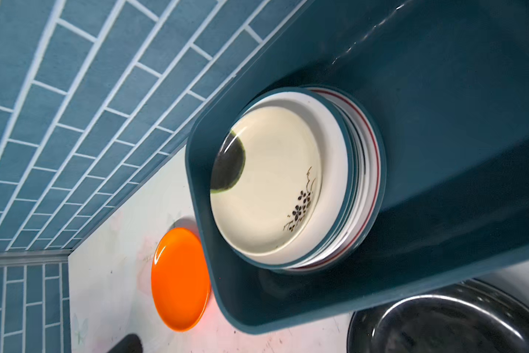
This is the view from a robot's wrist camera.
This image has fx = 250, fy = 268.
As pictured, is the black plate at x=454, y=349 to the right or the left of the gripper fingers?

right

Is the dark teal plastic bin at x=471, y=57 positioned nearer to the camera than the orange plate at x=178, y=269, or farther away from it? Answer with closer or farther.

closer

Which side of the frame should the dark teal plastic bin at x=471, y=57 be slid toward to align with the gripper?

left

